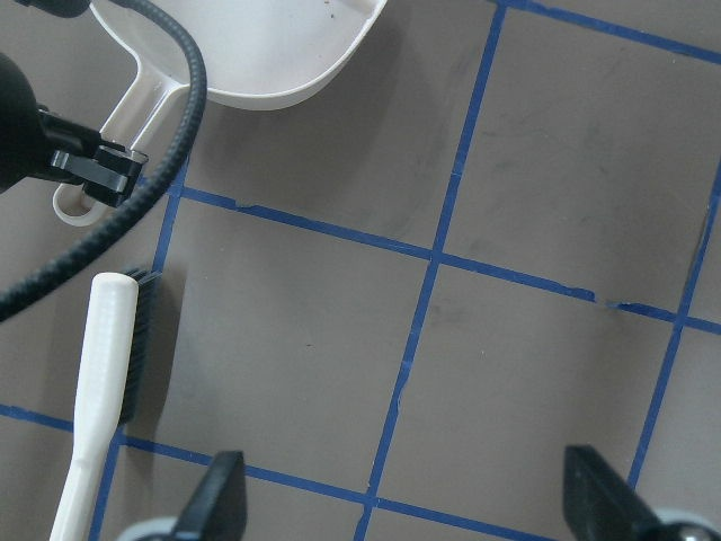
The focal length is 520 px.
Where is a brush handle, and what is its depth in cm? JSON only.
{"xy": [114, 293], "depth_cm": 42.5}
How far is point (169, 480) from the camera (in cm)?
49.4
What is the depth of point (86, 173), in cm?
27.6
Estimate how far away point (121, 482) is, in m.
0.493
